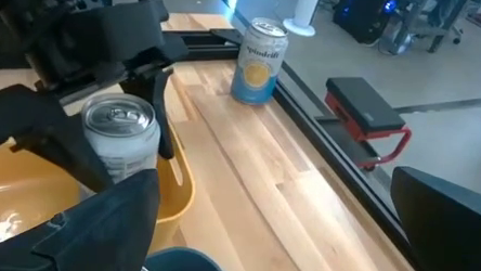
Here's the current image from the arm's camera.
Question: Which side of the image would the soda can located at (264, 46) move toward on its way to the silver can located at (121, 127), the left or the right?
[1] right [2] left
Answer: [2] left

Question: To drag the soda can located at (264, 46) across to the silver can located at (121, 127), does it go up or down in the image?
[1] up [2] down
Answer: [2] down

Question: The soda can located at (264, 46) is where the silver can located at (121, 127) needs to go. Does it have to move closer to the camera or farther from the camera?
[1] farther [2] closer
Answer: [1] farther

